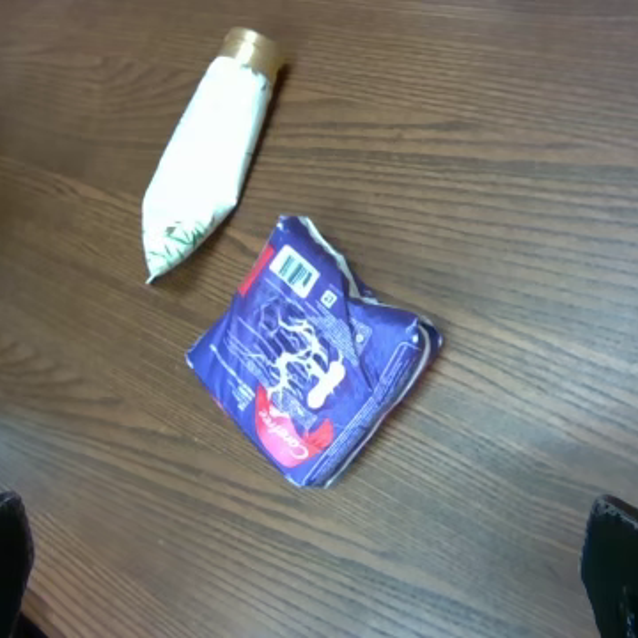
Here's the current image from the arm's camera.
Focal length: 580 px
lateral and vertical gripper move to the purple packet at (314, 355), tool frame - 0.5 centimeters right, 9.2 centimeters down.
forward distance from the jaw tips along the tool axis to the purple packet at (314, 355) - 23.0 centimeters.
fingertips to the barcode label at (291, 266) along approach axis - 26.8 centimeters.
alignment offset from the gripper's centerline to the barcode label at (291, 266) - 0.9 centimeters left, 5.0 centimeters down.
